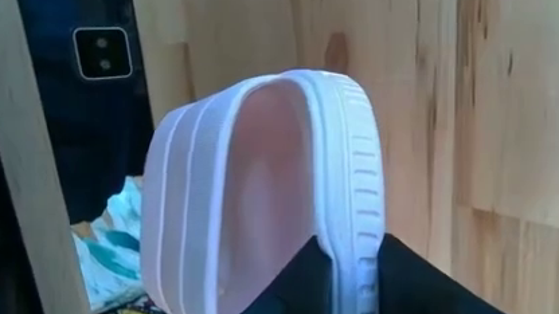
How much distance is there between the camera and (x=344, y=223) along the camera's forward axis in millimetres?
95

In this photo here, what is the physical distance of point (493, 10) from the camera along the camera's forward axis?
153 mm

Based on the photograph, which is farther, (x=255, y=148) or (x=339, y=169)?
(x=255, y=148)

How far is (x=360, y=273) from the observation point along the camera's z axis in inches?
3.60

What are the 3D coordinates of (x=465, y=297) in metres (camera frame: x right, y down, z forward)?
(0.031, 0.023, 0.069)

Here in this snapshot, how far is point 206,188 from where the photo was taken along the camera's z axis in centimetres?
13.1

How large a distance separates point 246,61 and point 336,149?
0.623 feet

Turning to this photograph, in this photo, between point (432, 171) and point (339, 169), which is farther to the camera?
point (432, 171)

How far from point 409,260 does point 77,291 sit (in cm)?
10.1

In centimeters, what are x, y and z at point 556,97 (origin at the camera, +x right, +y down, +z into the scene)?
(9.4, -2.0, 14.1)

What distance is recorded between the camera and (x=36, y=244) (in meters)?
0.121

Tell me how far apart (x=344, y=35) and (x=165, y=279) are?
138mm

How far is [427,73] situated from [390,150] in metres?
0.041

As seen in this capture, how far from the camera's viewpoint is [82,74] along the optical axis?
396 millimetres

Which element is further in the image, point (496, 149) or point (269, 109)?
point (496, 149)

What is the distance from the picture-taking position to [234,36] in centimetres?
28.6

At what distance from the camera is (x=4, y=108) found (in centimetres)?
11.0

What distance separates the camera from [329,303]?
80 millimetres

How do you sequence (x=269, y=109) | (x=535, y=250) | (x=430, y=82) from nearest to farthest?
(x=269, y=109) < (x=535, y=250) < (x=430, y=82)

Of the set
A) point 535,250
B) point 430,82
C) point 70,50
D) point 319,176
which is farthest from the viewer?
point 70,50

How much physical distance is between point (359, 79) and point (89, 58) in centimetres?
28.0

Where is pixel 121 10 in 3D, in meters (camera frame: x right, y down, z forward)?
(-0.139, -0.131, 0.406)

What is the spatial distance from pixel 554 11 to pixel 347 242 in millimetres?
109
